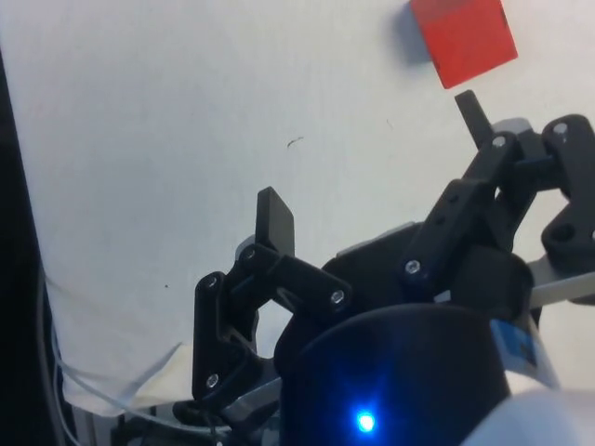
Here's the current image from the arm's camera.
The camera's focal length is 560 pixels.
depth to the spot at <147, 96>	0.445 m
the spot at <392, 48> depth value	0.420 m
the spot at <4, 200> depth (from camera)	0.515 m
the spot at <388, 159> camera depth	0.480 m
